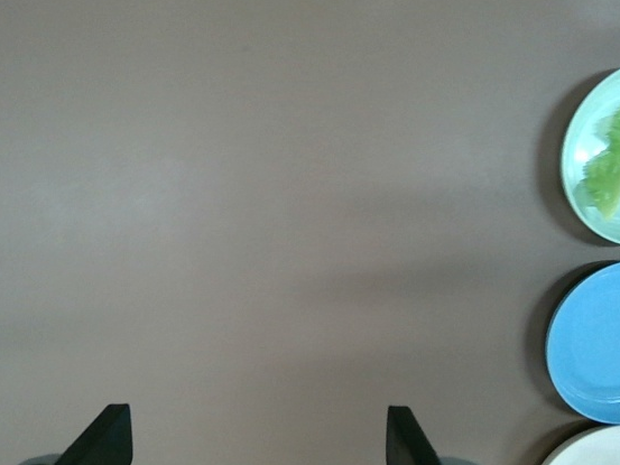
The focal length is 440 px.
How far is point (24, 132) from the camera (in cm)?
46.8
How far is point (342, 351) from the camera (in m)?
0.515
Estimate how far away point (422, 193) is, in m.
0.489
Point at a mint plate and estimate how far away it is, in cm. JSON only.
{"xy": [580, 205], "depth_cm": 47.5}
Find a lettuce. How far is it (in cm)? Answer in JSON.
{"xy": [614, 171], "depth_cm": 47.1}
